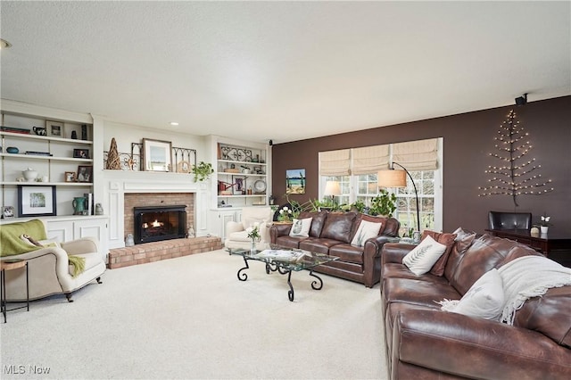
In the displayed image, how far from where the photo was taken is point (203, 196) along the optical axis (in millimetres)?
6539

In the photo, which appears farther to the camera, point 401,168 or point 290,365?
point 401,168

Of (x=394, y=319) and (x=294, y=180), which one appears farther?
(x=294, y=180)

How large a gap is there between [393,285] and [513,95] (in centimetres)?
325

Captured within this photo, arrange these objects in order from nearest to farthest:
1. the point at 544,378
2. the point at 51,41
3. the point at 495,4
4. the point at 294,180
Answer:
the point at 544,378, the point at 495,4, the point at 51,41, the point at 294,180

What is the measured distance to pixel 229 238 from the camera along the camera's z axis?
5.45 metres

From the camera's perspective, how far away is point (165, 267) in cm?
475

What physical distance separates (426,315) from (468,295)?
0.45 metres

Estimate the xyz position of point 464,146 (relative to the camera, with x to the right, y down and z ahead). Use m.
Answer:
(2.98, -0.72, 4.70)

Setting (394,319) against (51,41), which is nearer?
(394,319)

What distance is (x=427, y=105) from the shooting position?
4.28m

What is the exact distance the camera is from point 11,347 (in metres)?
2.31

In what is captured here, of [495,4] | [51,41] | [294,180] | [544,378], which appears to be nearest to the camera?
[544,378]

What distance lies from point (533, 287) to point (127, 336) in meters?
2.97

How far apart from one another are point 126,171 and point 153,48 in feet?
11.4

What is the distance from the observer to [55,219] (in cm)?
427

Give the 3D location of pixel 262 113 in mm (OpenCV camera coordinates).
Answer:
(-380, -1274, 4711)

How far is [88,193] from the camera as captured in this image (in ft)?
16.7

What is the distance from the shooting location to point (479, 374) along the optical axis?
1280 millimetres

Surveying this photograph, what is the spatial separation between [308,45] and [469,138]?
11.8ft

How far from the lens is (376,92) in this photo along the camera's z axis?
3662 mm

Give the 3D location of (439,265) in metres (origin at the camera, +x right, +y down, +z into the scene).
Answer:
(1.54, 0.75, 2.82)

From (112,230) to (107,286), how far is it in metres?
1.77
